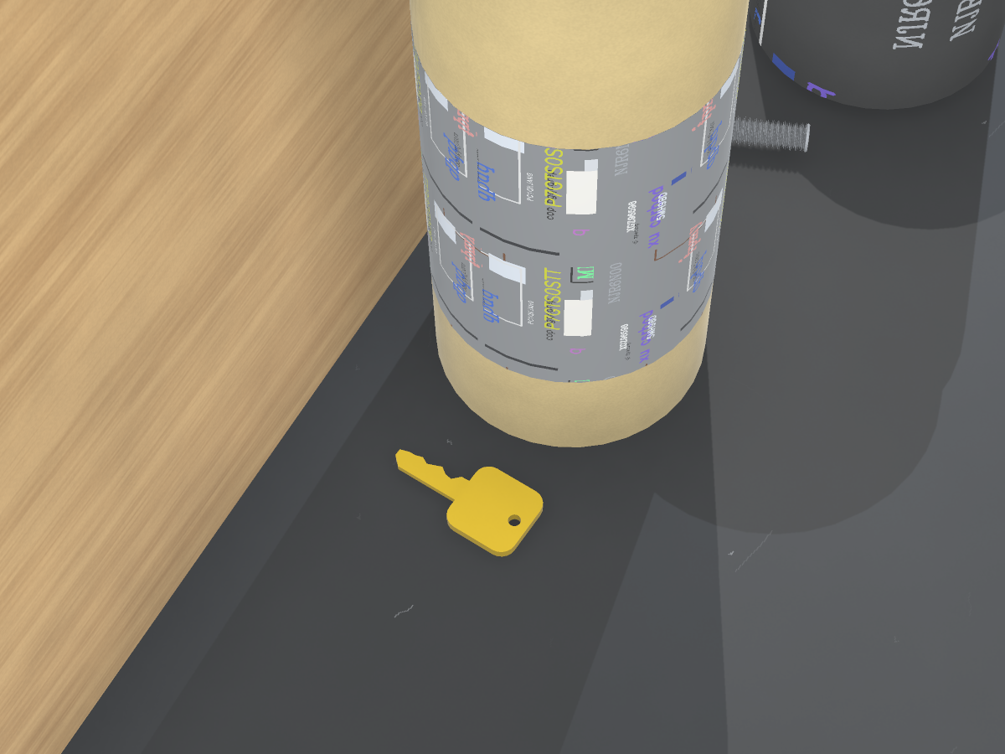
Find the real distance, not the image one, between the key seen at (480, 503) and the point at (128, 493).
12.1cm
How much distance separates the camera from the point at (646, 321)?
61.4cm
distance from camera to the key seen at (480, 503)?
65.5cm
Please give distance of the point at (435, 712) from the point at (332, 726).
3.0cm
What distance separates the point at (497, 270) from the camera?
59.3cm
How far is the point at (128, 493) from where the picture was taken?
58.2cm
Estimate depth: the point at (435, 712).
62.3cm
